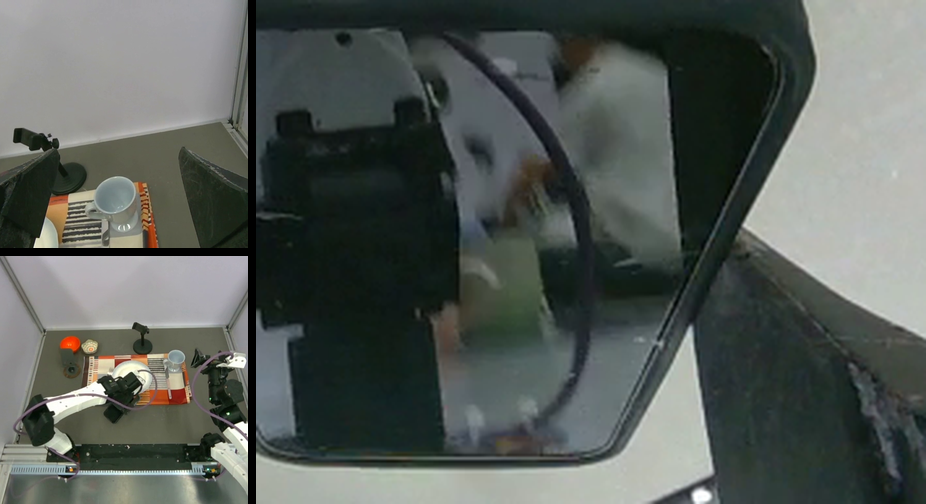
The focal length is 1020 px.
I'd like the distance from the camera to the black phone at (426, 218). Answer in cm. 11.6
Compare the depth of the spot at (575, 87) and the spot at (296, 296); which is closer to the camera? spot at (575, 87)
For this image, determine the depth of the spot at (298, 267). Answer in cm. 12.5
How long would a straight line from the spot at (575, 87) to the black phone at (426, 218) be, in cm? 3.0
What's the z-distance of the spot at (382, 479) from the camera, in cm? 31.1
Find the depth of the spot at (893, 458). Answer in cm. 8.8
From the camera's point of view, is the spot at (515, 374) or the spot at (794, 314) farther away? spot at (515, 374)
